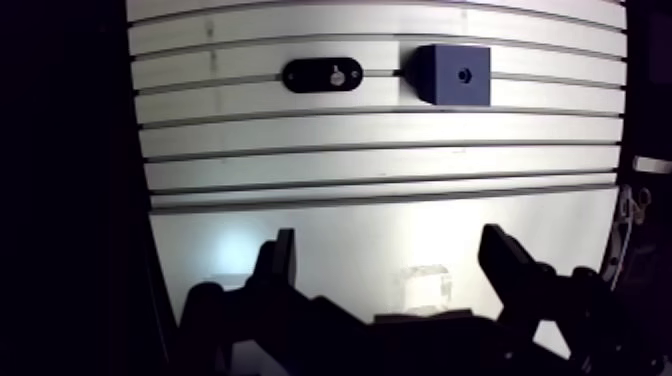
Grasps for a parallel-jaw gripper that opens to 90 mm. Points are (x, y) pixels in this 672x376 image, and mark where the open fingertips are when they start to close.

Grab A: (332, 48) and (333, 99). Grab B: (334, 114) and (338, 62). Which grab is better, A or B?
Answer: A

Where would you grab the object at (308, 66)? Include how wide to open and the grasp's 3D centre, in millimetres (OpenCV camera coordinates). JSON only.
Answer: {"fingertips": [[322, 50], [322, 98]], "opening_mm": 65, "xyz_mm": [1, -153, 485]}

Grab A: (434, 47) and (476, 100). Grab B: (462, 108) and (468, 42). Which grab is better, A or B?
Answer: B

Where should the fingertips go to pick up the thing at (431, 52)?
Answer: [[447, 39], [447, 108]]

